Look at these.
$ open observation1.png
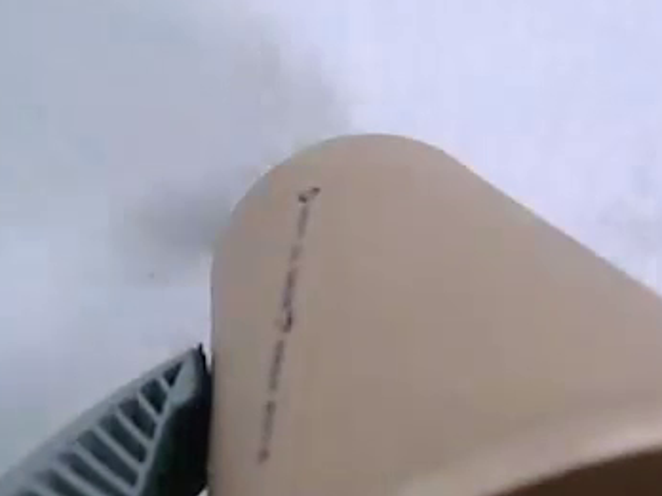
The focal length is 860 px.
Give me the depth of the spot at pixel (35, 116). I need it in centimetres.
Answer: roughly 16.8 cm
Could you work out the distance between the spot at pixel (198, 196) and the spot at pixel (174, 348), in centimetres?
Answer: roughly 3.5 cm
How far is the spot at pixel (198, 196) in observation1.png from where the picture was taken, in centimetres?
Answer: roughly 17.4 cm
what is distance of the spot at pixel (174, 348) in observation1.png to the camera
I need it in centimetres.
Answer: roughly 18.6 cm
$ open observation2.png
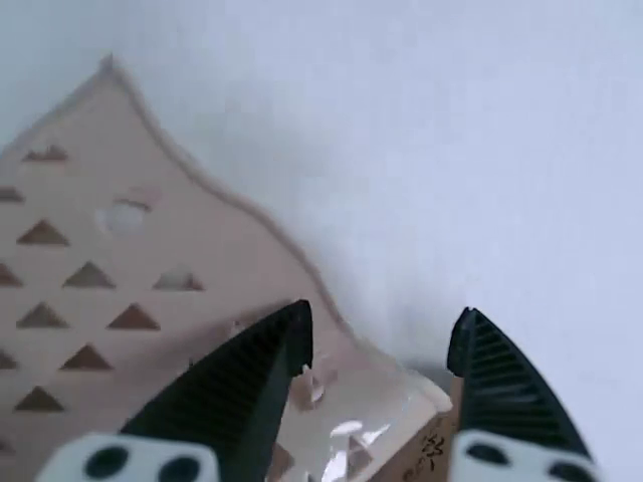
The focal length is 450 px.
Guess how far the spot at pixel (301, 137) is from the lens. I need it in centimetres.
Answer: roughly 20.4 cm
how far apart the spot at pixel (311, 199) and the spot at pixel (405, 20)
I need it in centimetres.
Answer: roughly 9.4 cm
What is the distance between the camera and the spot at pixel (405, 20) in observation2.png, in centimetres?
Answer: roughly 21.0 cm
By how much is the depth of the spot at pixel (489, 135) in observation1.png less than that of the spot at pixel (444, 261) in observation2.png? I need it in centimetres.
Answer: 4.1 cm
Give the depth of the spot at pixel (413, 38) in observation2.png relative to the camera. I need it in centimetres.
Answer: roughly 21.0 cm
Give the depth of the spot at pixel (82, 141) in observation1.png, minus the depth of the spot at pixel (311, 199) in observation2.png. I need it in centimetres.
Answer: -3.5 cm
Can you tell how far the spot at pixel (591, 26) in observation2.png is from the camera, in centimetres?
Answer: roughly 22.2 cm
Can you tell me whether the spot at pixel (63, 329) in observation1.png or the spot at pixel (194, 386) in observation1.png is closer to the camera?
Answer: the spot at pixel (194, 386) in observation1.png
